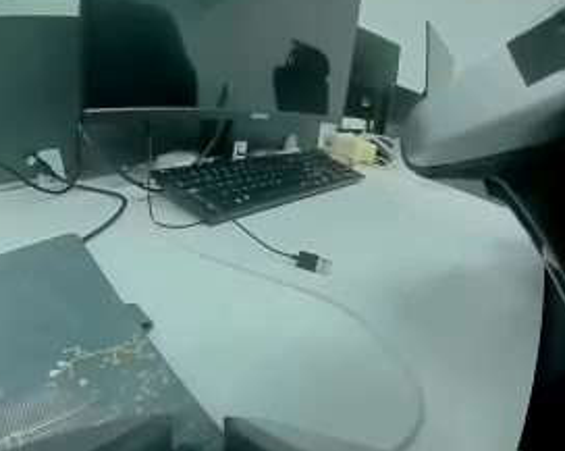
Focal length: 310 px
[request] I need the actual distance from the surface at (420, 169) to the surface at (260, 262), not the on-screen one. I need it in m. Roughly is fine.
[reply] 0.19
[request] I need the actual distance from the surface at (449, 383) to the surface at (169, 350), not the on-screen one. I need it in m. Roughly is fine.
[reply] 0.18
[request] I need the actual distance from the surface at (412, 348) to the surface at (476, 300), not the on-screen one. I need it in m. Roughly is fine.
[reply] 0.13
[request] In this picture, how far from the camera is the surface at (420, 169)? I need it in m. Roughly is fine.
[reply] 0.13
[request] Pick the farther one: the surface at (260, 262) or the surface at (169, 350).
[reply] surface at (260, 262)
